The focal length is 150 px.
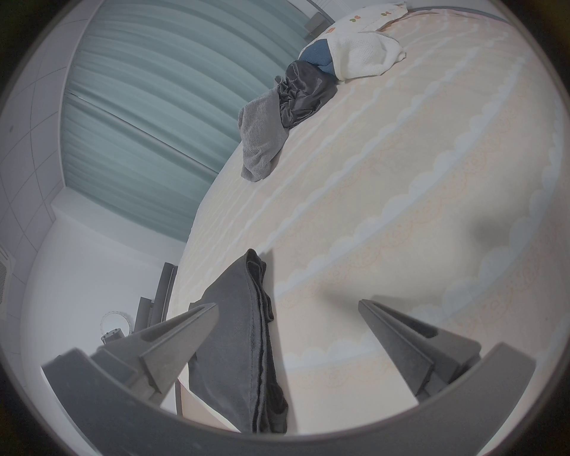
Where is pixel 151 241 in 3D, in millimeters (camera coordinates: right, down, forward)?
(-2173, 213, 2023)

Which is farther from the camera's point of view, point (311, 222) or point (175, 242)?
point (175, 242)

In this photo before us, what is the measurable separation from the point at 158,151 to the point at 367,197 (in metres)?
1.958

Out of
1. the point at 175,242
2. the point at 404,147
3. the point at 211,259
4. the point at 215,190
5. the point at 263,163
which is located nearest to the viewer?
the point at 404,147

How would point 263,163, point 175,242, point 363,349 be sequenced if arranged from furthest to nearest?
point 175,242
point 263,163
point 363,349

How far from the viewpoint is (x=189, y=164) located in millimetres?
1422

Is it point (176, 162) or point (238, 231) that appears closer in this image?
point (238, 231)

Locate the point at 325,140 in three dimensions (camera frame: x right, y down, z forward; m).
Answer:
(0.062, -0.132, 0.210)

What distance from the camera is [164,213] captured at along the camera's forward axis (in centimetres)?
186.7

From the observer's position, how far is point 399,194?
0.343 feet

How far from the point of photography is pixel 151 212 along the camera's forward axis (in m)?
1.812

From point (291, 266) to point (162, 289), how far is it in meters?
2.651

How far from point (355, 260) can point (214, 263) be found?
0.357m

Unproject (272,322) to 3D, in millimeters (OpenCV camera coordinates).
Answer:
(-13, 101, 149)

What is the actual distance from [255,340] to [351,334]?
3.94 inches

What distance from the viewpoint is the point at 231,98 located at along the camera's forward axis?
40.79 inches

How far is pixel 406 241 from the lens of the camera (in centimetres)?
9.0

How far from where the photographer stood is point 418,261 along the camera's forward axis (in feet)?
0.260

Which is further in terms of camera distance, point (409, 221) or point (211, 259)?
point (211, 259)

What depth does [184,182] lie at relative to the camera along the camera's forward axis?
1.574m

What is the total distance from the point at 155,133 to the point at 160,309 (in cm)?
225.1

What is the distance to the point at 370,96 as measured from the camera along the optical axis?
166 mm

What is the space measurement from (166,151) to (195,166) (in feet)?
1.168
